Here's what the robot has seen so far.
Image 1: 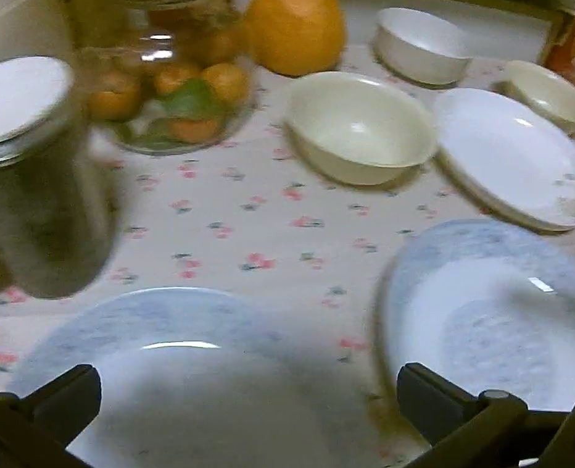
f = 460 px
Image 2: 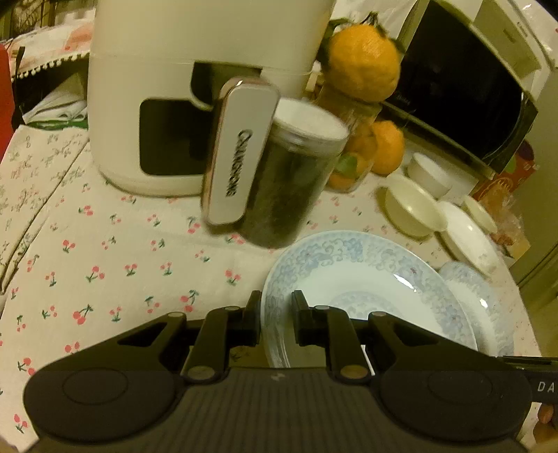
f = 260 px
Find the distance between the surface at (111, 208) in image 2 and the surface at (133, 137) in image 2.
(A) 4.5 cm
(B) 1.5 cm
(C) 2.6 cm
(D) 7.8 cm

(D)

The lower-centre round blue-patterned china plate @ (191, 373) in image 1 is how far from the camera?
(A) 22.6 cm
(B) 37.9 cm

(A)

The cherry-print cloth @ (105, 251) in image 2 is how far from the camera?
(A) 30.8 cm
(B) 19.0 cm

(B)

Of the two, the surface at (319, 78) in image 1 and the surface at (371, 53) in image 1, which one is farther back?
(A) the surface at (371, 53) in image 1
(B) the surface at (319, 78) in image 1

(A)

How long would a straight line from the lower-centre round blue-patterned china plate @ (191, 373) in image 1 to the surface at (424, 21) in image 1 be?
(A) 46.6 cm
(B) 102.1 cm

(A)

